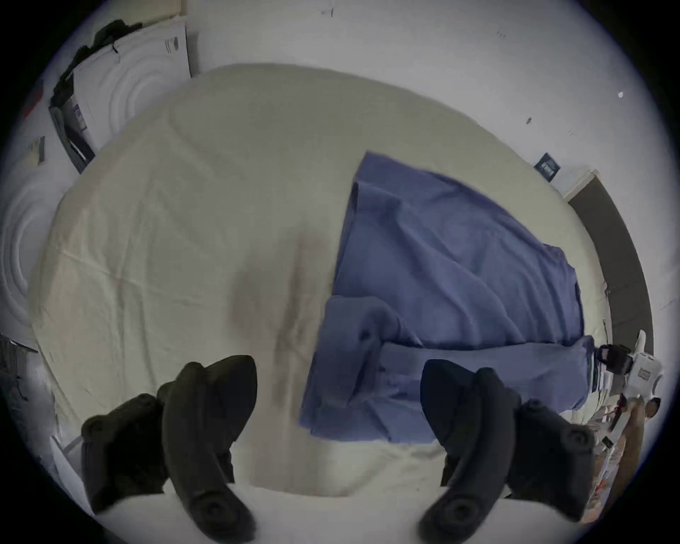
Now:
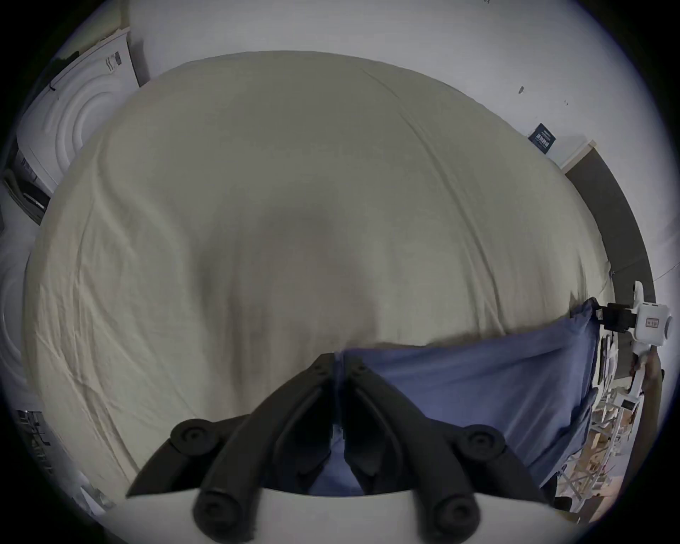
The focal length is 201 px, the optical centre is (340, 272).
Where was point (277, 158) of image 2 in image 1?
[335, 147]
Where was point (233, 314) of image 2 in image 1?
[304, 223]
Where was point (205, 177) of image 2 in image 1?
[283, 148]
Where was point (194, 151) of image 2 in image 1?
[271, 132]
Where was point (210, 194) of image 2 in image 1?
[288, 158]
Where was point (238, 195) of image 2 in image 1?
[309, 162]
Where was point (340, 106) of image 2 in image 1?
[375, 123]
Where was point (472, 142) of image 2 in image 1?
[473, 160]
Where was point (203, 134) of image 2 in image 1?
[276, 122]
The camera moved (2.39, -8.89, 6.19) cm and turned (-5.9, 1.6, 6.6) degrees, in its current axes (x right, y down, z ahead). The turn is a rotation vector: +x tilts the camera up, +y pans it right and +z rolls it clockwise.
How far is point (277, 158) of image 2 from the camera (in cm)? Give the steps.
Match in image 1: (335, 147)
Lens distortion: too large to triangulate
Estimated depth ≈ 16.2 cm
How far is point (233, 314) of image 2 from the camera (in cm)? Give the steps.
Match in image 1: (304, 223)
Lens distortion: too large to triangulate
Estimated depth ≈ 11.8 cm
